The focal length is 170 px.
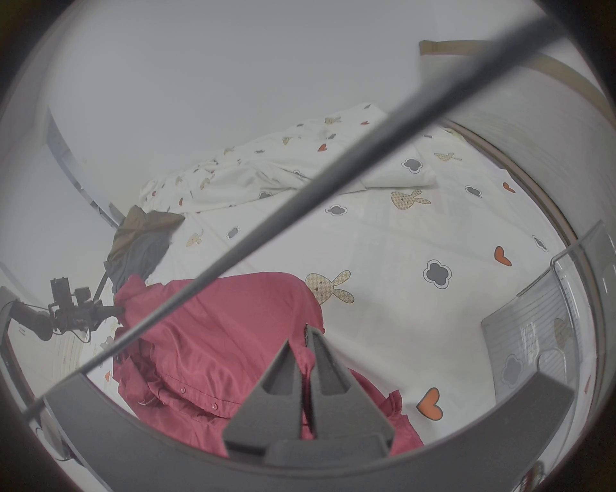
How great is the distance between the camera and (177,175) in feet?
2.666

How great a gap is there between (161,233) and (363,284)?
2.369ft

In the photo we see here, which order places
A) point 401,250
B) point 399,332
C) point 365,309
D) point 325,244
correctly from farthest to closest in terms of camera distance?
1. point 325,244
2. point 401,250
3. point 365,309
4. point 399,332

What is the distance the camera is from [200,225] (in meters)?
0.520

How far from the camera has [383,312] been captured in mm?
212

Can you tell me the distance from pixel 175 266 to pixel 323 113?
3.035ft

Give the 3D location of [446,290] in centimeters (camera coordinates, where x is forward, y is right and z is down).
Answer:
(19.7, 20.5, 6.5)

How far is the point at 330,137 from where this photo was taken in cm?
55.5

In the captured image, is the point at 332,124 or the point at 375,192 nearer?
the point at 375,192

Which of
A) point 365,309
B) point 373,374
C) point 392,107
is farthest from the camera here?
point 392,107

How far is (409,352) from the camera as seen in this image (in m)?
0.169

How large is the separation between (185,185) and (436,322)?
106.0 cm

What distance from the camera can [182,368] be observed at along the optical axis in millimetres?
223

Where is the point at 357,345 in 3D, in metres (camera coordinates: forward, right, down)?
(0.196, 0.067, 0.133)

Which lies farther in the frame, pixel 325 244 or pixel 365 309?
pixel 325 244

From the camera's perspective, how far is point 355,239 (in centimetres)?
30.0

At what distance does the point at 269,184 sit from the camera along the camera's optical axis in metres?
0.464

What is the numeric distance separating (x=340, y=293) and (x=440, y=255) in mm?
179

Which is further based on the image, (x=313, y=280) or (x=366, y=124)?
(x=366, y=124)

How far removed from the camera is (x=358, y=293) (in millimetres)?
239

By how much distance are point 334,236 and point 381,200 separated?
5.44 inches

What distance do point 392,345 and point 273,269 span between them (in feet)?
0.768

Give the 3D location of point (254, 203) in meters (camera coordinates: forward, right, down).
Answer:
(0.487, -0.162, -0.130)
